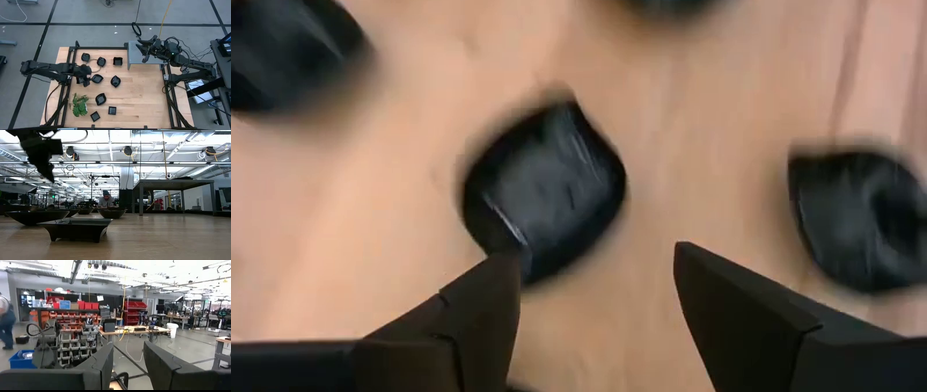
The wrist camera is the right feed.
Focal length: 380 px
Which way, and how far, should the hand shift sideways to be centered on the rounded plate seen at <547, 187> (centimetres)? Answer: Left by 1.7 cm.
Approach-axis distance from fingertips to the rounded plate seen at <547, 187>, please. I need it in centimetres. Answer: Approximately 8.5 cm.
